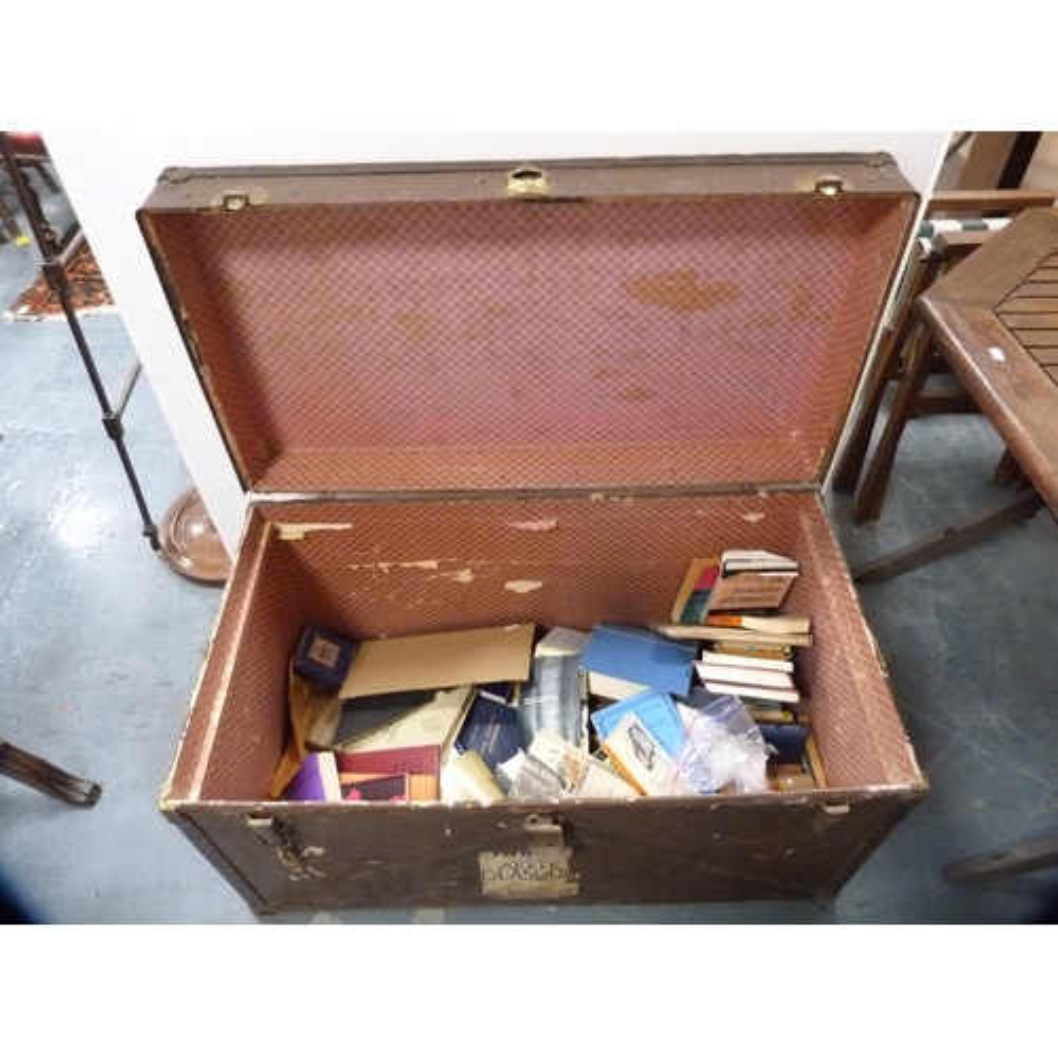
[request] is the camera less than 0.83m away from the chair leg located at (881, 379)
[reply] no
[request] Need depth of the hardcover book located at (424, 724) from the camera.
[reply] Somewhere near 1.47m.
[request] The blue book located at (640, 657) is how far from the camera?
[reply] I'd say 1.50m.
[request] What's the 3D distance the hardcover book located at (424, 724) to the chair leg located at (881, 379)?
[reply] Around 0.87m, point to point.
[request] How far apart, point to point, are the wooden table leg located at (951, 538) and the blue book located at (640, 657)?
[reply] I get 0.50m.
